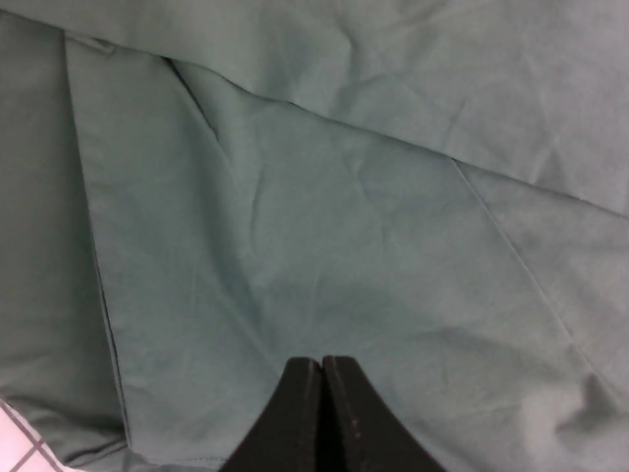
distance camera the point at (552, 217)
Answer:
Maybe 292 mm.
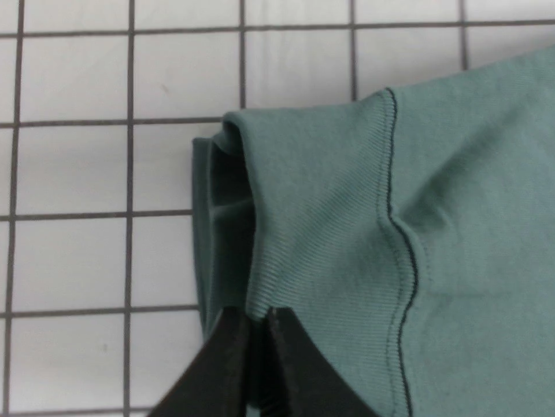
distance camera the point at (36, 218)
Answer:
Maybe 224 mm.
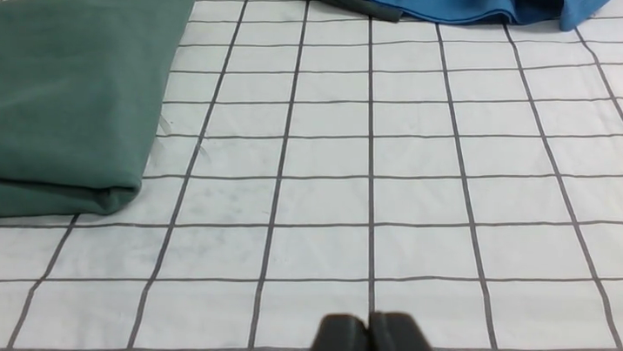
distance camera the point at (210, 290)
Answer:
Maybe 343 mm.
